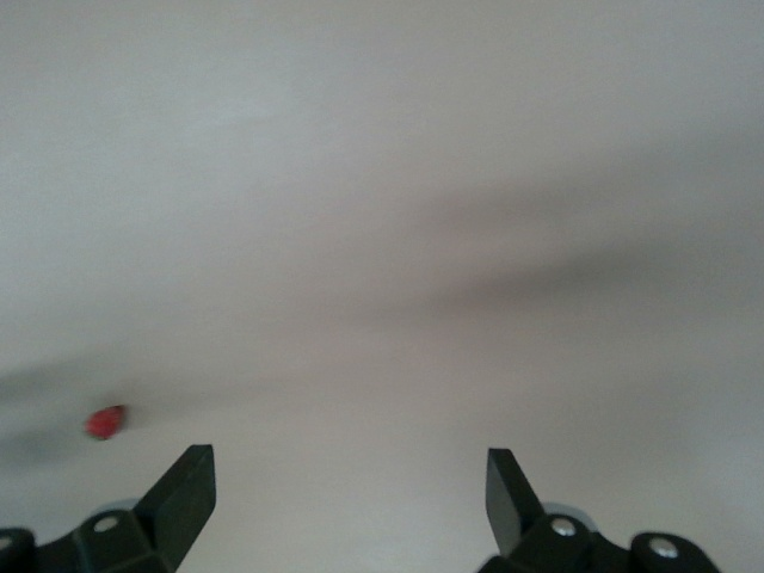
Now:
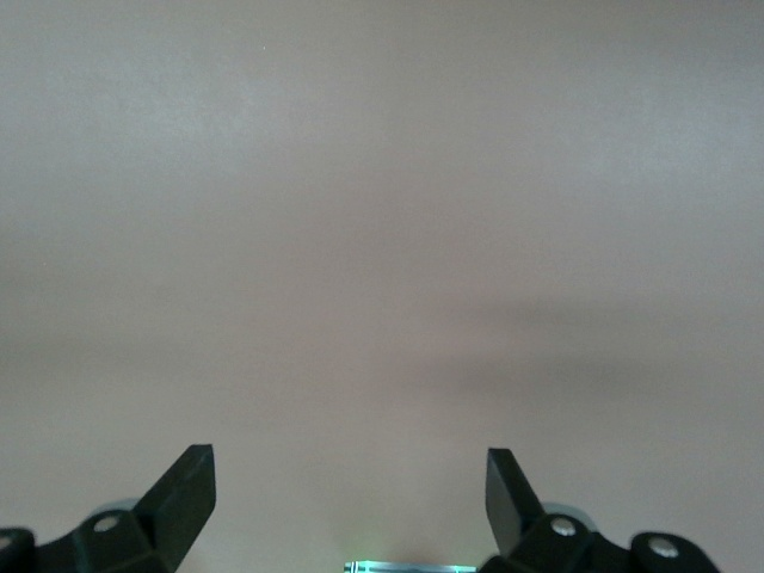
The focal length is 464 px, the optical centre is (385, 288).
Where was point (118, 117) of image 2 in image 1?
[286, 160]
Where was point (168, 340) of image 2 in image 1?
[413, 416]
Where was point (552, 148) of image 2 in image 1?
out of view
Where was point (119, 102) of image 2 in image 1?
[283, 139]
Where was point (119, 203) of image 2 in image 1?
[315, 268]
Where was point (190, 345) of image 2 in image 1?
[440, 415]
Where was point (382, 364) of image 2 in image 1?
[701, 377]
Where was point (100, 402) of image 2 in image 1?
[348, 502]
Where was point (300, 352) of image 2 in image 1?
[584, 389]
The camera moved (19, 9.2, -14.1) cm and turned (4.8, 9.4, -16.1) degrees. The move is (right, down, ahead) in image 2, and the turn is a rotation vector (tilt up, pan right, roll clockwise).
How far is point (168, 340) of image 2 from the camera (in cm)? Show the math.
Same point in image 1: (413, 416)
Lens distortion: small
Corrected for the turn = (413, 416) rotated by (-4.8, -9.4, 16.1) degrees = (294, 452)
Disparity in x = 294 - 168 = 126 px
Pixels from centre = 294 - 385 = -91 px
Depth = (focal length * move right - pixels from centre * move ahead) / disparity = (464 * 19 - (-91) * (-14.1)) / 126 = (8816 - 1283.1) / 126 = 7532.9 / 126 = 59.8 cm
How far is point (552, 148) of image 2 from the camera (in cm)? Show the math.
Same point in image 1: out of view, so can't triangulate
Depth ≈ 54.6 cm
